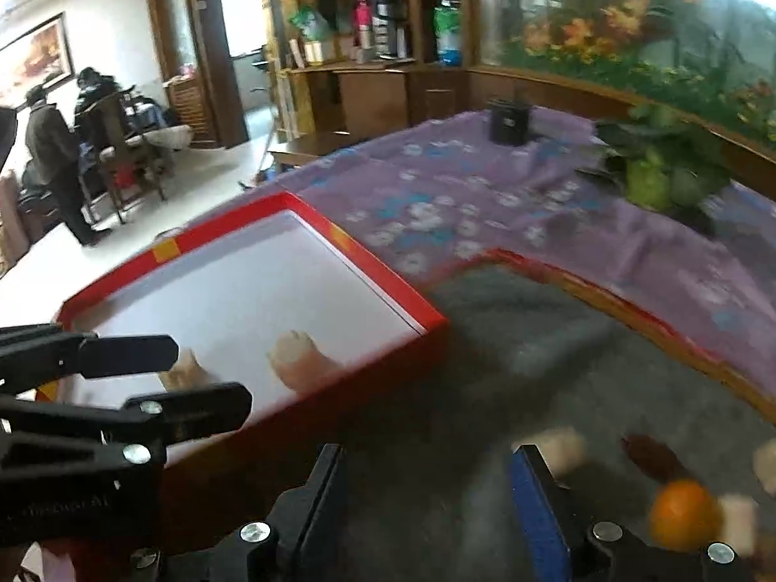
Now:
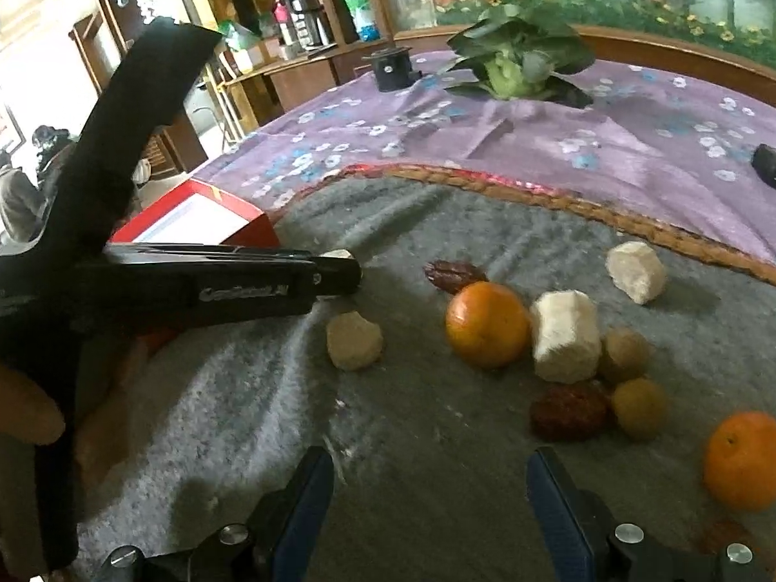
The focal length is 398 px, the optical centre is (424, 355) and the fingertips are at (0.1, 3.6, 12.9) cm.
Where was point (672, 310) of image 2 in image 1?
out of view
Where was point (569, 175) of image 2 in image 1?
[717, 336]
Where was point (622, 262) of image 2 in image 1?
[770, 460]
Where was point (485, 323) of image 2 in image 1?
[691, 521]
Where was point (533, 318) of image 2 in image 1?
[716, 517]
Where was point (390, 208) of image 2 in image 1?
[568, 334]
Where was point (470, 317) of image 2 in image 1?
[681, 514]
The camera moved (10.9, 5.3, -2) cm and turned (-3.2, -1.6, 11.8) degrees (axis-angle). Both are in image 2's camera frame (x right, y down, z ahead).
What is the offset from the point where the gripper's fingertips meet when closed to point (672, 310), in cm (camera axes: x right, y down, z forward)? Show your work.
In image 1: out of view, so can't triangulate
Estimated depth ≈ 16.1 cm
Right of the camera ≈ 11.7 cm
Down from the camera ≈ -2.1 cm
Offset = (right, down, depth) - fingertips = (11.7, -2.1, 16.1) - (0.1, 3.6, 12.9) = (11.6, -5.7, 3.2) cm
Would closing now pinch that exact spot? no
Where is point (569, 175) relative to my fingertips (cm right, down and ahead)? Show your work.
In image 1: (717, 336)
Lens distortion: too large to triangulate
Estimated depth ≈ 23.1 cm
Right of the camera ≈ 9.6 cm
Down from the camera ≈ -11.9 cm
Offset = (right, down, depth) - fingertips = (9.6, -11.9, 23.1) - (0.1, 3.6, 12.9) = (9.5, -15.5, 10.2) cm
Would closing now pinch that exact spot? no
